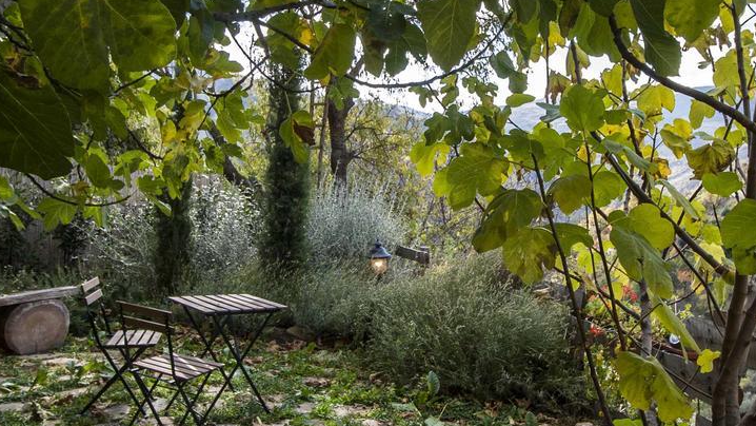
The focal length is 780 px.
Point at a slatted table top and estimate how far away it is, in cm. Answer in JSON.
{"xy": [226, 304], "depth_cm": 426.9}
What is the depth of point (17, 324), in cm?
509.5
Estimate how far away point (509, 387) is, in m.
4.460
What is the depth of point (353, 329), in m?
5.701
